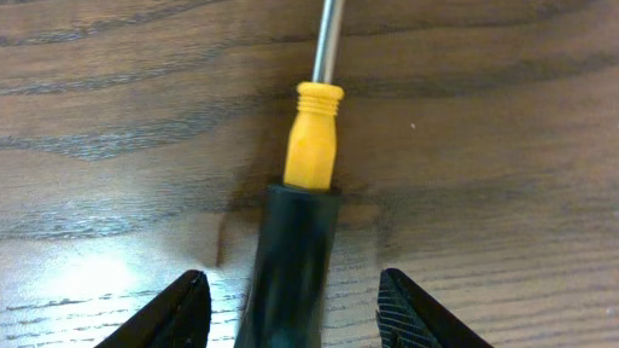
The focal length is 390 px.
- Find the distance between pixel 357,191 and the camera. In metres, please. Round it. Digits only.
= 0.10
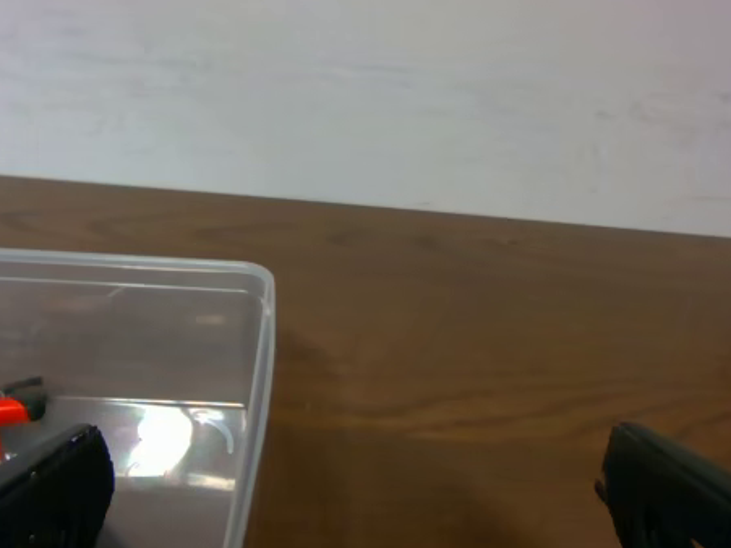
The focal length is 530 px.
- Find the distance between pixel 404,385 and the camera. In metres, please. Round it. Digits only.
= 0.36
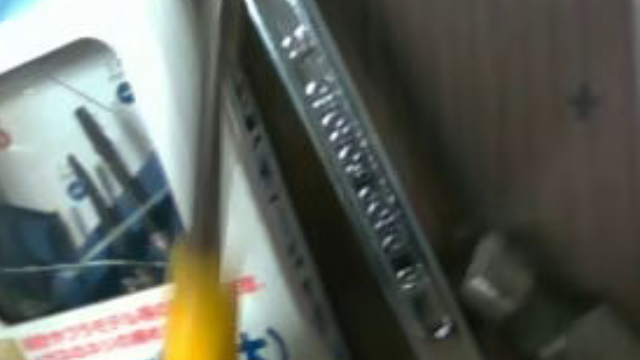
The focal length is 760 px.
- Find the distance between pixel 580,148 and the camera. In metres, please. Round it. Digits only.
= 0.15
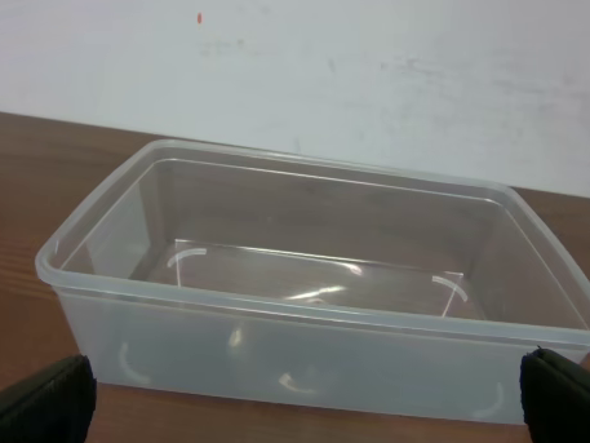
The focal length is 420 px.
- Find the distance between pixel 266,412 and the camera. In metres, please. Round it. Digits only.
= 0.27
